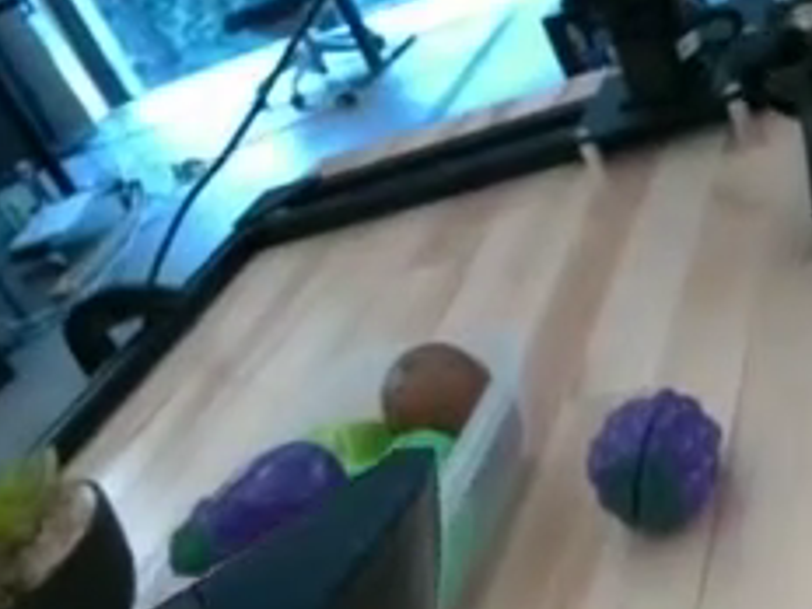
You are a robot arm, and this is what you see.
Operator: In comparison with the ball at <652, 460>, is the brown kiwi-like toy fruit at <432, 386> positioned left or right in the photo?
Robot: left
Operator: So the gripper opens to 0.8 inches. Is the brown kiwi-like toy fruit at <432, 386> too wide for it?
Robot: yes
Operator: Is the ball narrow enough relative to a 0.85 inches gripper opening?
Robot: no
